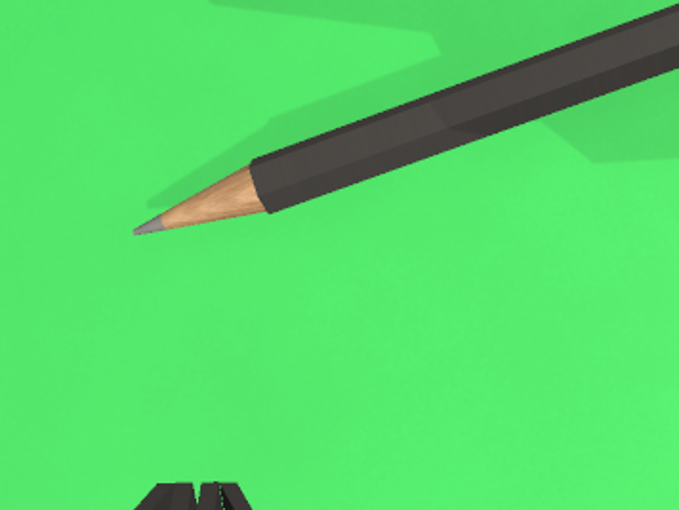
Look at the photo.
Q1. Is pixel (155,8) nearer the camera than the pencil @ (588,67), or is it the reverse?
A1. The pencil @ (588,67).

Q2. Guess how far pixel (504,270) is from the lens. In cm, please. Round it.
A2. 17 centimeters.

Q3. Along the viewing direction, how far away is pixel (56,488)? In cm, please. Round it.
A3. 18 centimeters.

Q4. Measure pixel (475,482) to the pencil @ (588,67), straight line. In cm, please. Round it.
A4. 7 centimeters.

